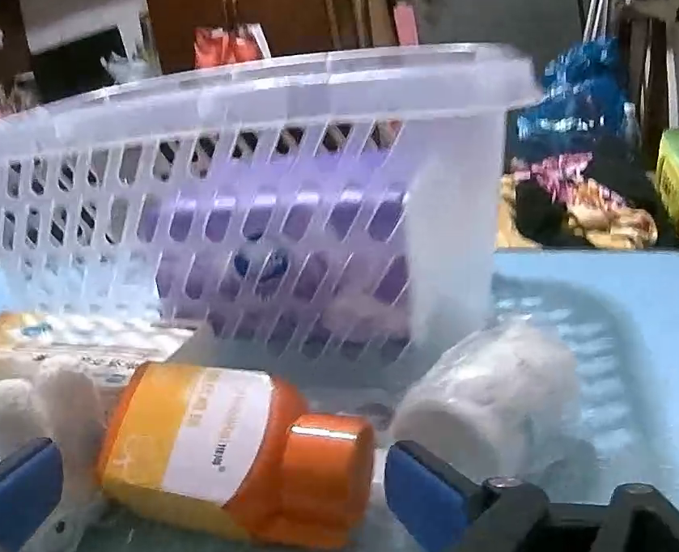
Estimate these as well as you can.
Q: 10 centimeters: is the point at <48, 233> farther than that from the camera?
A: yep
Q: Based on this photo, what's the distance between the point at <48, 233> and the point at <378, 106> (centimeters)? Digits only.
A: 16.1
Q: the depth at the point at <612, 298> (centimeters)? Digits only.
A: 30.2
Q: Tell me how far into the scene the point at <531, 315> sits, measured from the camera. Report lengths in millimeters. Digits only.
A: 294
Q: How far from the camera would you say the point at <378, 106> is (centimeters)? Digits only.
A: 18.4
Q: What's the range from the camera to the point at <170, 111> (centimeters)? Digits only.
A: 19.7
